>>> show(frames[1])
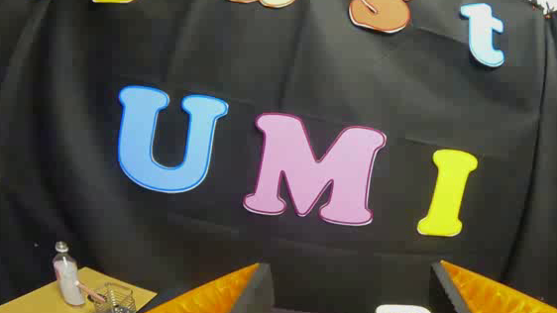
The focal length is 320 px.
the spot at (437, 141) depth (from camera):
33 in
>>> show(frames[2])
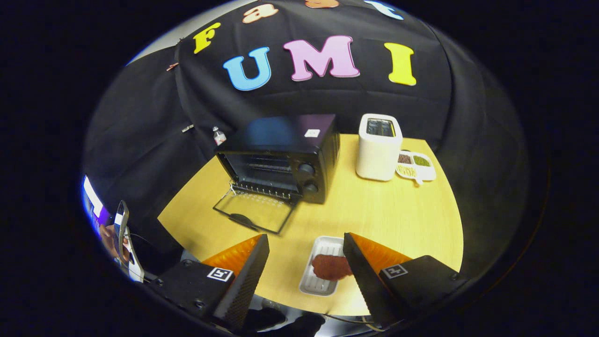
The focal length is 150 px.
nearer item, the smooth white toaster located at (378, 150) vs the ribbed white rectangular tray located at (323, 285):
the ribbed white rectangular tray
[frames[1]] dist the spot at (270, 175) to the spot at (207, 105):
11 in
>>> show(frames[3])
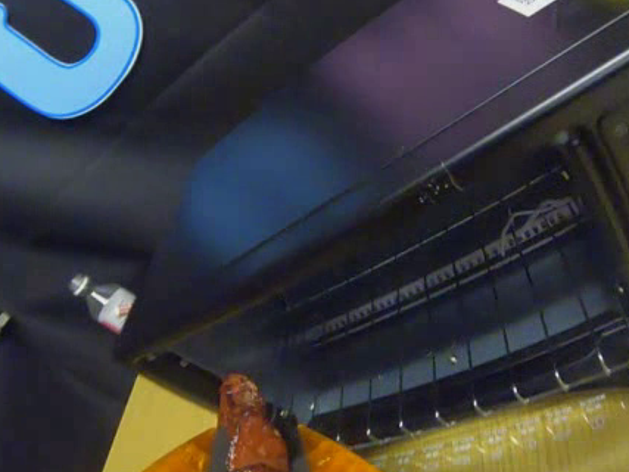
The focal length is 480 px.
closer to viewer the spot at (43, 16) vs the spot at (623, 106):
the spot at (623, 106)
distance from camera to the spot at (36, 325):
38 in
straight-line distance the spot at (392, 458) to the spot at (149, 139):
26 in
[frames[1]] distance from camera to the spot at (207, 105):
33 in
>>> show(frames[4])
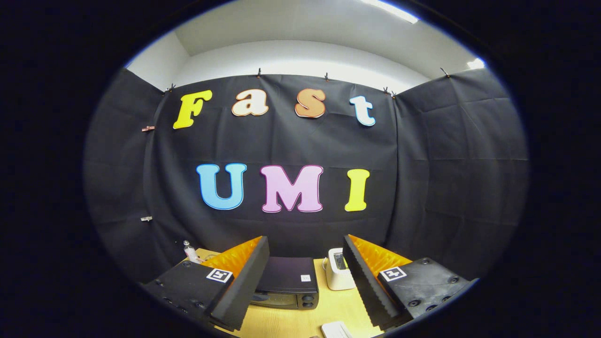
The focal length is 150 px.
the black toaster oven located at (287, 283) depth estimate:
13 in
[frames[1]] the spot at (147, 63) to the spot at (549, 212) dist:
53 in
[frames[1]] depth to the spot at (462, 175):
32 in
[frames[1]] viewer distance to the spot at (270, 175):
33 in
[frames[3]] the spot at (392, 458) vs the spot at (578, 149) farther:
the spot at (392, 458)
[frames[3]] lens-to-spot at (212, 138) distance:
30 in
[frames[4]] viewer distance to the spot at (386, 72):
43 in
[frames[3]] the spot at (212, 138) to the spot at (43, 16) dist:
14 in
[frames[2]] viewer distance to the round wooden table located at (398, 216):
13 in
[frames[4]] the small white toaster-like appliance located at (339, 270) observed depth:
18 in
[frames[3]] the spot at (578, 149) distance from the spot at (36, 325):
45 in
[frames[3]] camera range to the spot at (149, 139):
30 in
